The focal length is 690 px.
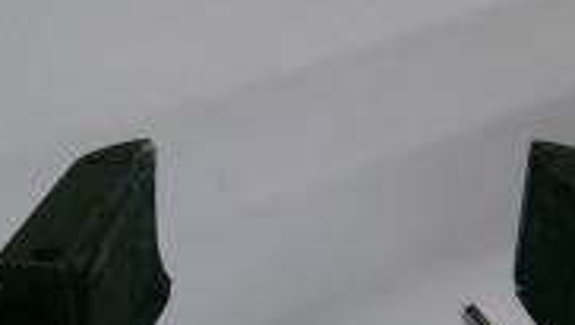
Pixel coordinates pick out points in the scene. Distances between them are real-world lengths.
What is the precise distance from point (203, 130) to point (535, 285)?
23.6cm

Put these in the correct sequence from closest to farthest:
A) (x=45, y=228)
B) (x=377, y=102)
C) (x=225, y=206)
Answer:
(x=45, y=228)
(x=225, y=206)
(x=377, y=102)

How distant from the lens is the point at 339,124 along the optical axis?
331 mm

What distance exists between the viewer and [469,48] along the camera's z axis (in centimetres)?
37.4

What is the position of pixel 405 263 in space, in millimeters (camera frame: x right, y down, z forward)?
(49, 42, 282)

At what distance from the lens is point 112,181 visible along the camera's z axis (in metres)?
0.090

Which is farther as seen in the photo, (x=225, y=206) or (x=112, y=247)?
(x=225, y=206)

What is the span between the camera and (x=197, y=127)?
0.324m

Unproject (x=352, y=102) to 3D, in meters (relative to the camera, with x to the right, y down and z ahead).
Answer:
(0.032, -0.029, 0.341)

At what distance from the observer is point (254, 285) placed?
27.1 cm

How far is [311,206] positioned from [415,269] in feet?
0.171

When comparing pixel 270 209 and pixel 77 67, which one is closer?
pixel 270 209

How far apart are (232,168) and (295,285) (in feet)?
0.216

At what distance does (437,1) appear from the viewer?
398mm

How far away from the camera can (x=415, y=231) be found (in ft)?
0.960

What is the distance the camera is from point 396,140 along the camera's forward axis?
12.84 inches

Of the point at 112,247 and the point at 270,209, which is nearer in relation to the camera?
the point at 112,247

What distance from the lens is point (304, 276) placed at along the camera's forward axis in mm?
275

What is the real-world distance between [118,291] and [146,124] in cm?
24.5

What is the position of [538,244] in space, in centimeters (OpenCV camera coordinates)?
(3.7, 1.2, 10.0)

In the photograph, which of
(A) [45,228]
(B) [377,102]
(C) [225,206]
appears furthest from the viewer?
(B) [377,102]

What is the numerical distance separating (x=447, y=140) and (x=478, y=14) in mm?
104

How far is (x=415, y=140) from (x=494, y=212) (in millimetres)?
51
